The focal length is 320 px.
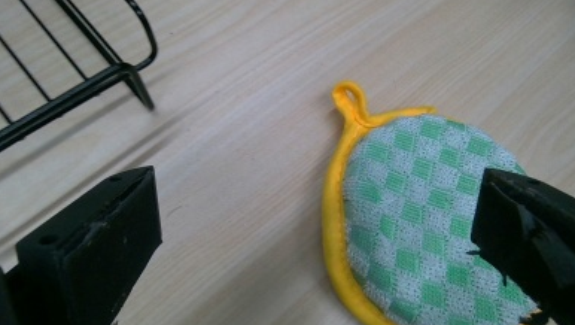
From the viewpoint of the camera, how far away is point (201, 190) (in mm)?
171

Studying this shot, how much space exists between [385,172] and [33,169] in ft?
0.58

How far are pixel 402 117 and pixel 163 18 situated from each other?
0.521ft

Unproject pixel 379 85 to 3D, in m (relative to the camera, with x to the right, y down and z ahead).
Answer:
(0.058, -0.049, 0.206)

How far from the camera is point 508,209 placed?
0.08 meters

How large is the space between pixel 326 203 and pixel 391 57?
11.6cm

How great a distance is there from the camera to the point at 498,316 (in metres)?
0.14

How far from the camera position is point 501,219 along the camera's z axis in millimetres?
80

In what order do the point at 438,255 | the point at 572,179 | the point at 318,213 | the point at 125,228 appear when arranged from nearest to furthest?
the point at 125,228
the point at 438,255
the point at 318,213
the point at 572,179

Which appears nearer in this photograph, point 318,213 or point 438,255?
point 438,255

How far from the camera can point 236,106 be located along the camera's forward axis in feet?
0.62

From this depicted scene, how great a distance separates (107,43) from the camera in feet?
0.63

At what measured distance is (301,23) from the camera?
214 millimetres

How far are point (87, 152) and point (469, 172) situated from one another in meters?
0.20

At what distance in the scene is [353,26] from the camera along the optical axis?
218 millimetres

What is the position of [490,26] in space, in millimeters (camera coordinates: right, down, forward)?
(148, -99, 233)

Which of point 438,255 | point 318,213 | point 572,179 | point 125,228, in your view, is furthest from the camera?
point 572,179

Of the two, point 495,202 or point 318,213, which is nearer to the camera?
point 495,202

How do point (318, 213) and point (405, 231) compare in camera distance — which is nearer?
point (405, 231)

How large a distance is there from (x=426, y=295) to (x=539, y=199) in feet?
0.27

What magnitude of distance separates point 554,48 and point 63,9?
335 mm

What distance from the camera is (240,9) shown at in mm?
212

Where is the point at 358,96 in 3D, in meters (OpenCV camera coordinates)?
(0.039, -0.037, 0.180)
